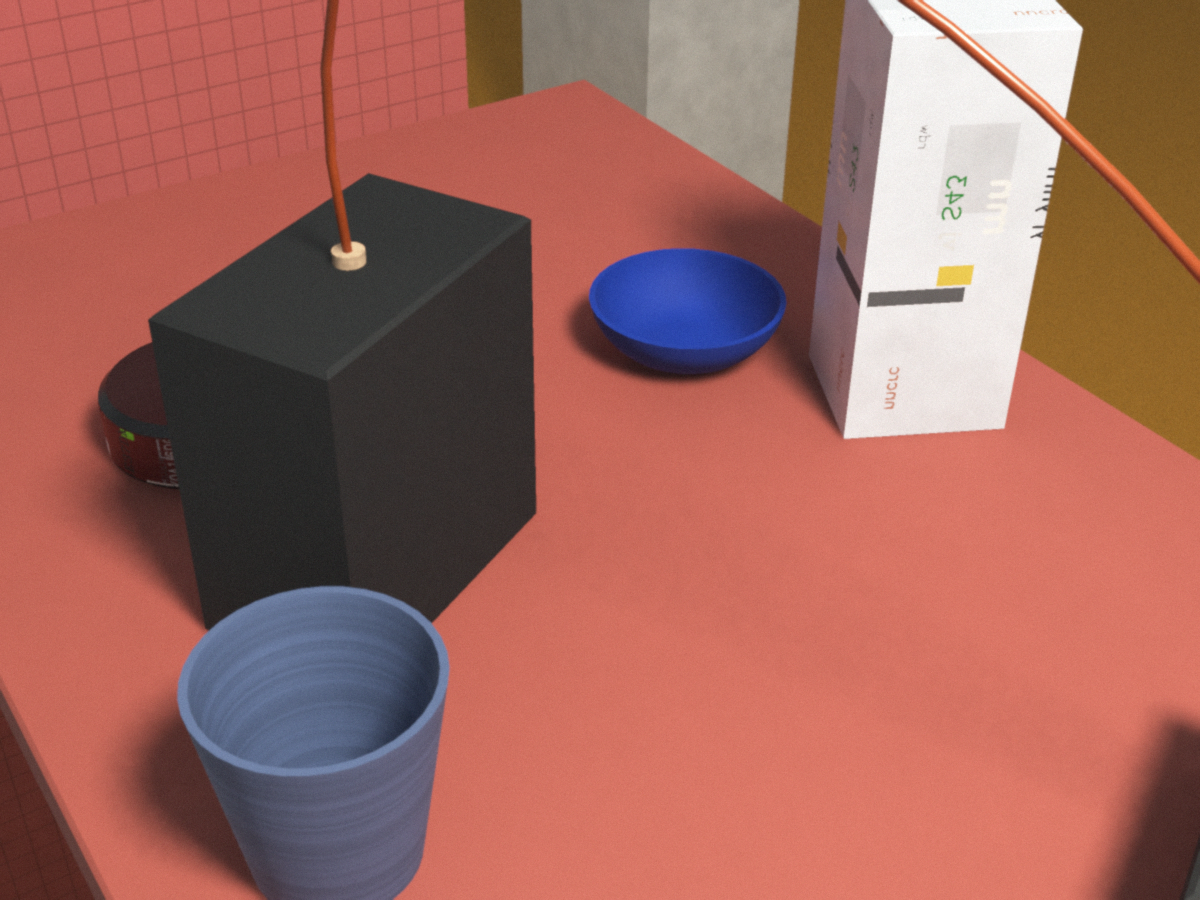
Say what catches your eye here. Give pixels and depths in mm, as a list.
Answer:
- bowl (687,308): 823 mm
- box (934,213): 674 mm

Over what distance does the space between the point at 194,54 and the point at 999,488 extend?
0.681 metres

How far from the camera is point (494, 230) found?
0.594 m

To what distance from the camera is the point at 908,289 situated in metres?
0.695

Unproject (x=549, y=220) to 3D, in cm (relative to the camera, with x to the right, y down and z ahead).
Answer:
(-2.9, -13.2, 91.3)

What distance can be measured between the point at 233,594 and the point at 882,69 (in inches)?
13.07

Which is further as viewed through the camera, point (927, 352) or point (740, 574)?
point (927, 352)

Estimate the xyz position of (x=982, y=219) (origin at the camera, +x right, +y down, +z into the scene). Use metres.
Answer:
(0.164, -0.099, 0.678)

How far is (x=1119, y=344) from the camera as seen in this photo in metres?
2.481

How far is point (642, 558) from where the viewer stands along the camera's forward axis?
0.669 metres

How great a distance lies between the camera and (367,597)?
52.3 centimetres

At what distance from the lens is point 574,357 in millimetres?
795

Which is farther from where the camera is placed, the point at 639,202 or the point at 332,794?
the point at 639,202

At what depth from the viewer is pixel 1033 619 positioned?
2.100 ft

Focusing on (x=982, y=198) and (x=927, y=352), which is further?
(x=927, y=352)

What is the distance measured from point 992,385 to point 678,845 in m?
0.293

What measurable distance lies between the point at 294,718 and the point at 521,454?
0.164 meters

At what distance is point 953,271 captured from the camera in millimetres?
692
